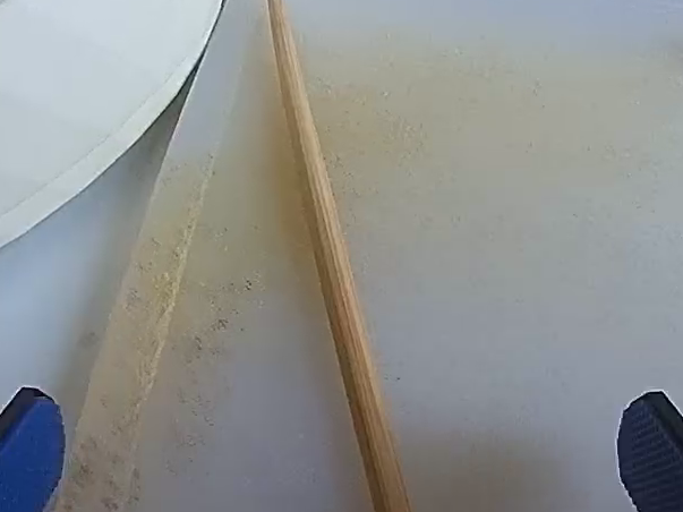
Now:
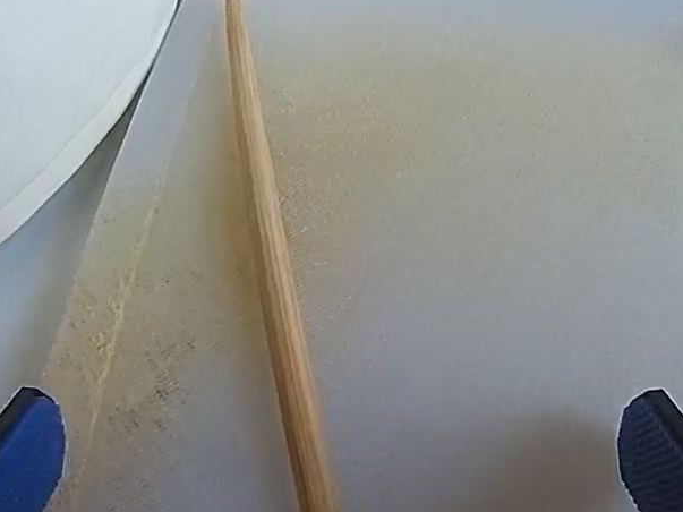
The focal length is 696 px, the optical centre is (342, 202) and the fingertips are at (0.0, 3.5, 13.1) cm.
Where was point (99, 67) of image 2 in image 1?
[157, 54]
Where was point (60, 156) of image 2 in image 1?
[126, 124]
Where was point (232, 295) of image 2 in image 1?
[284, 243]
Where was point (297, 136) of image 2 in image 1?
[335, 115]
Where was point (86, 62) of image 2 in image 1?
[148, 49]
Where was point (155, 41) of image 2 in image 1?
[205, 33]
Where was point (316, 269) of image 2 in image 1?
[357, 224]
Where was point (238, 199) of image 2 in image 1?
[287, 165]
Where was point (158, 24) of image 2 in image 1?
[206, 19]
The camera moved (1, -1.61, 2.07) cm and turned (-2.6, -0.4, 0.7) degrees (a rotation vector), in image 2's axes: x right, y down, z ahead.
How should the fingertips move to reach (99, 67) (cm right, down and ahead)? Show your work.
Match in image 1: (157, 54)
Lens distortion: too large to triangulate
Depth by eye ≈ 14.3 cm
Right of the camera ≈ -5.3 cm
Down from the camera ≈ -2.9 cm
From the fingertips = (right, down, depth) - fingertips = (-5.3, -2.9, 14.3) - (0.0, 3.5, 13.1) = (-5.3, -6.4, 1.2) cm
Would closing now pinch that exact spot? no
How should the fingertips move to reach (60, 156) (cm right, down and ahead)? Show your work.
Match in image 1: (126, 124)
Lens distortion: too large to triangulate
Depth by eye ≈ 14.7 cm
Right of the camera ≈ -6.3 cm
Down from the camera ≈ -1.0 cm
From the fingertips = (right, down, depth) - fingertips = (-6.3, -1.0, 14.7) - (0.0, 3.5, 13.1) = (-6.3, -4.5, 1.6) cm
Would closing now pinch that exact spot? no
